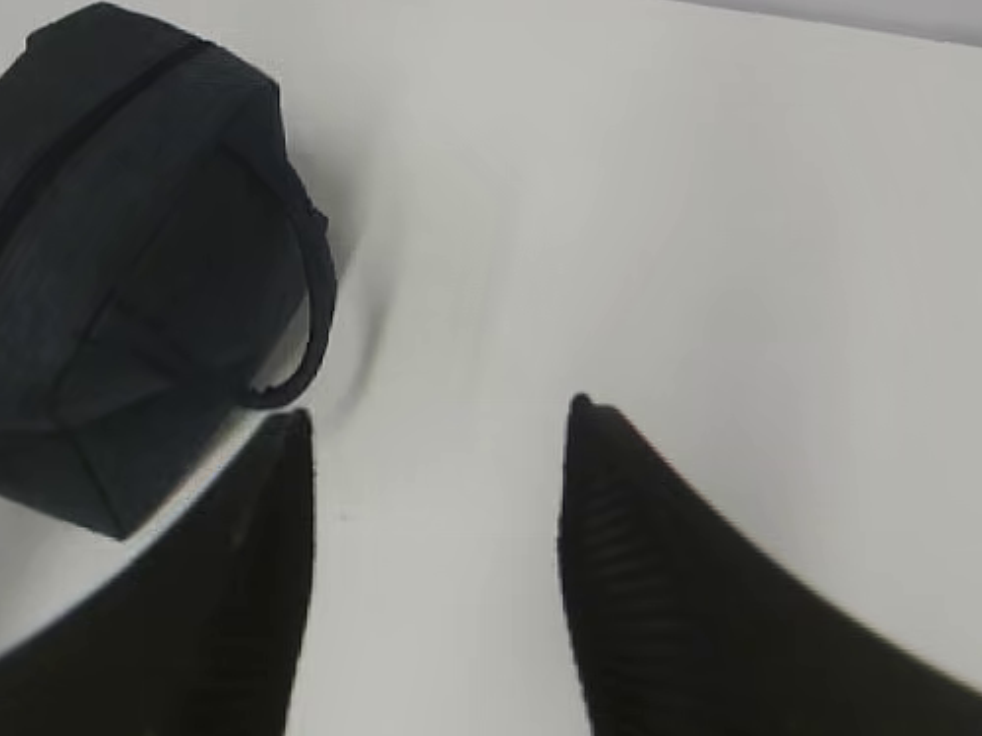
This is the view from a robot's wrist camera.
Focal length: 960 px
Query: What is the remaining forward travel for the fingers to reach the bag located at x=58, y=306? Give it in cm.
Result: approximately 22 cm
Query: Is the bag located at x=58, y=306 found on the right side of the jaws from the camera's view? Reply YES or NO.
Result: NO
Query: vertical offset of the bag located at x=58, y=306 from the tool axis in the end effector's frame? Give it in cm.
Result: 8 cm down
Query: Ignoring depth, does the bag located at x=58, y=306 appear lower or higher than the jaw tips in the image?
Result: higher
